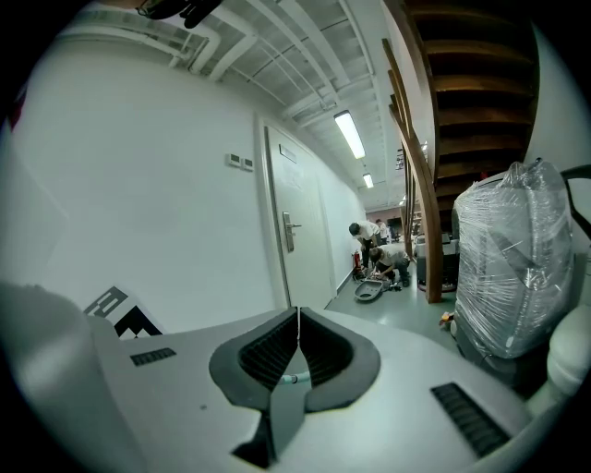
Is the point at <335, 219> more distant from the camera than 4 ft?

yes

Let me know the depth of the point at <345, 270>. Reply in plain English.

Depth: 8.3 ft.

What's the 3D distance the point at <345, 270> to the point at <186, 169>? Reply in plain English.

Looks like 8.8 ft.

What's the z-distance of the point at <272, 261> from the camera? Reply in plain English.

The camera is 3.4 ft from the point at <272, 261>.

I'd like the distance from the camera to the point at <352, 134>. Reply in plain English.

5.9 ft from the camera.

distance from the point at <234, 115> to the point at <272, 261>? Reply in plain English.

That's roughly 4.0 ft.

